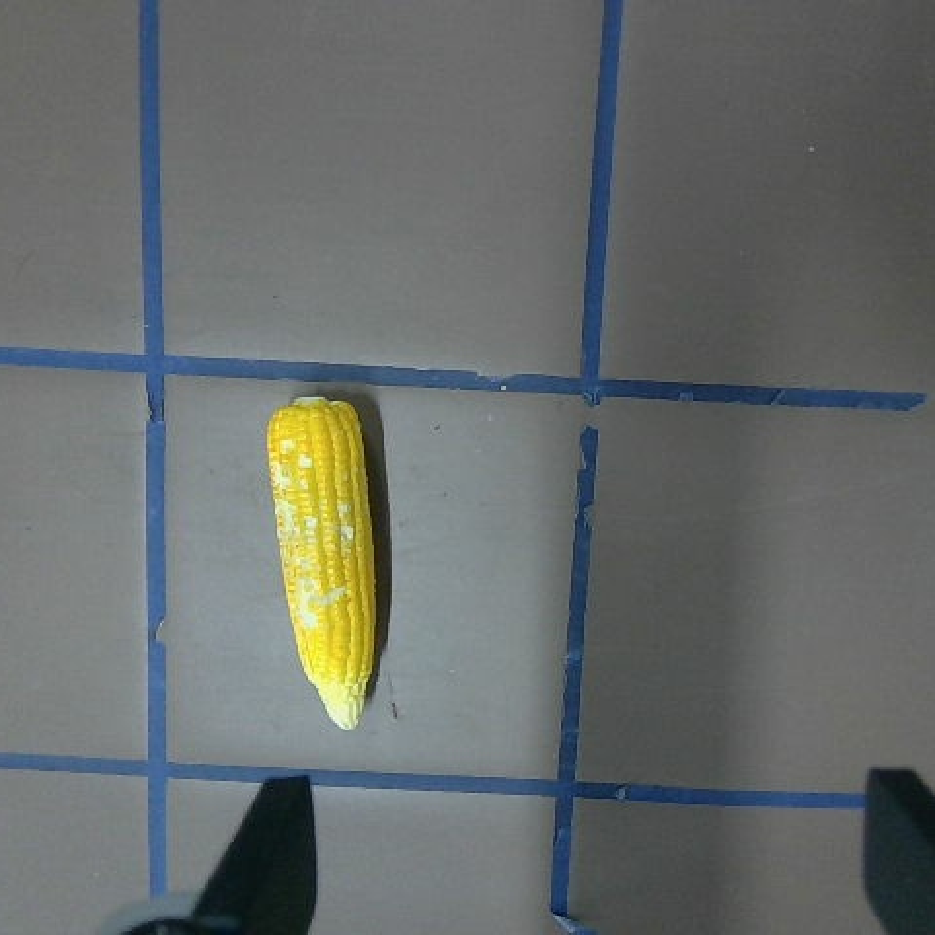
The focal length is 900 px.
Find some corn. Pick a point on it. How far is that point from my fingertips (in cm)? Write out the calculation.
Where the fingertips would meet: at (581, 795), depth ≈ 16.0 cm
Corn: at (318, 472), depth ≈ 45.3 cm
Forward = object depth - fingertip depth = 45.3 - 16.0 = 29.3 cm
Right of the fingertips ≈ -10.9 cm
Down from the fingertips ≈ -5.7 cm
Distance = √(forward² + right² + down²) = √(29.3² + (-10.9)² + (-5.7)²) = 31.8 cm
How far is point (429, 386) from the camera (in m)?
0.494
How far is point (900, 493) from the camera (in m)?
0.502
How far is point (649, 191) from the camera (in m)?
0.477
